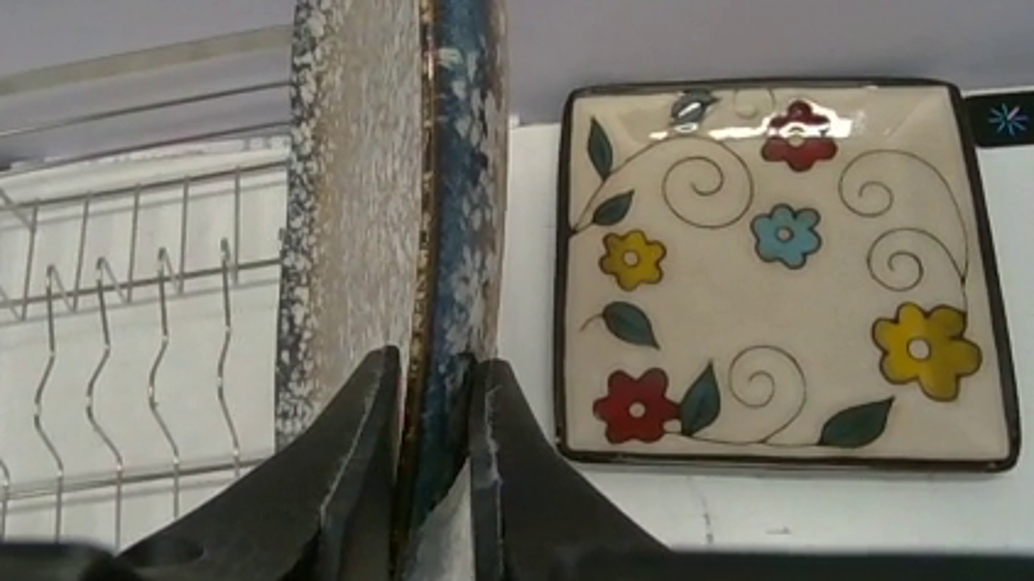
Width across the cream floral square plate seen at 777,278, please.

roughly 21 cm

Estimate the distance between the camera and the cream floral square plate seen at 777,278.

roughly 48 cm

